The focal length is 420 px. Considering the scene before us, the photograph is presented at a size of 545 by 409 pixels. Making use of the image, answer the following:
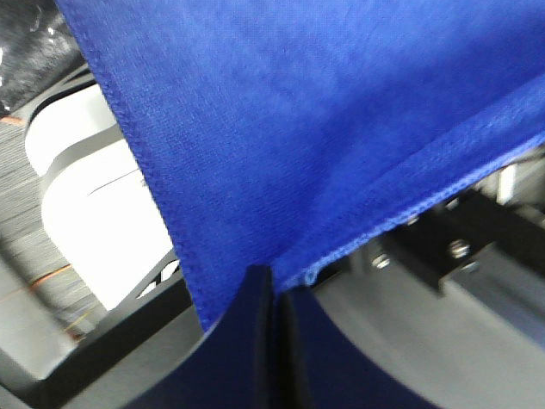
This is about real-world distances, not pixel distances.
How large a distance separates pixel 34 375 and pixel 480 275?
274 millimetres

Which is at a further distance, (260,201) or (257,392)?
(260,201)

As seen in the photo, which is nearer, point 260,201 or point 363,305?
point 260,201

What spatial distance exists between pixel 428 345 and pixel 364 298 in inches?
2.53

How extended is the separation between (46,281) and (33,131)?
56.0 centimetres

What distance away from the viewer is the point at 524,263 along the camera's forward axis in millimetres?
266

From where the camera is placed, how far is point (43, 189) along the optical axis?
1.429 feet

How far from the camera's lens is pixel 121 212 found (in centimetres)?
45.5

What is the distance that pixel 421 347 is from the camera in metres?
0.347

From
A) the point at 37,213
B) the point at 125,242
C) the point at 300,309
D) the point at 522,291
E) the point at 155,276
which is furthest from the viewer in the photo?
the point at 37,213

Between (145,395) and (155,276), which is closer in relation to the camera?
(145,395)

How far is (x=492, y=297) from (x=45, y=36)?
0.889 feet

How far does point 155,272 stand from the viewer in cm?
37.7

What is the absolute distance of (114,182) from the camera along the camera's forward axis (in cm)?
43.5

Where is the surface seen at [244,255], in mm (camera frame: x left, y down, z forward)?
(9, 15, 129)

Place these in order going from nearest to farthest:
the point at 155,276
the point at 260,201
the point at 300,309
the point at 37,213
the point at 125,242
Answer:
1. the point at 300,309
2. the point at 260,201
3. the point at 155,276
4. the point at 125,242
5. the point at 37,213

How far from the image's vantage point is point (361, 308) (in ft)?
1.267

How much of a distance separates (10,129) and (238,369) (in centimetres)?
95.5

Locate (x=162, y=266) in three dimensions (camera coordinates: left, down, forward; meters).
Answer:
(0.099, 0.055, 0.384)

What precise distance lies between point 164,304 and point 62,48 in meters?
0.184

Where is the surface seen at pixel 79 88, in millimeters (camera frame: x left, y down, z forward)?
(278, -168, 609)

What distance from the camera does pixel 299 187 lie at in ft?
0.446

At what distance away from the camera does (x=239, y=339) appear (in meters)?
0.081
